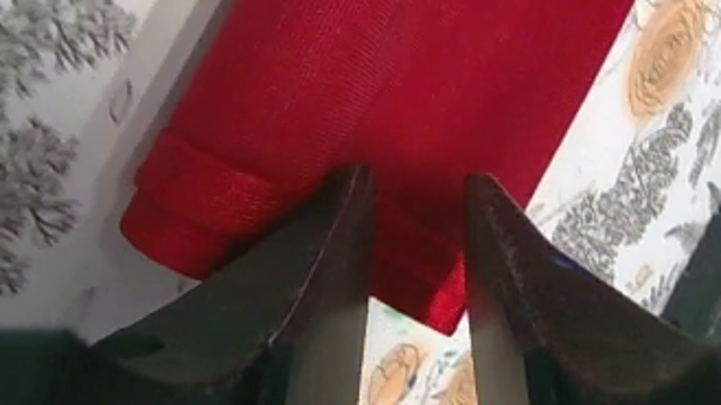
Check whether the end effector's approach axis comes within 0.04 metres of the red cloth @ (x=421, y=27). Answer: yes
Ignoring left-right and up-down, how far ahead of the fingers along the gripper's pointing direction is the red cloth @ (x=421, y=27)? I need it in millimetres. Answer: approximately 18 millimetres
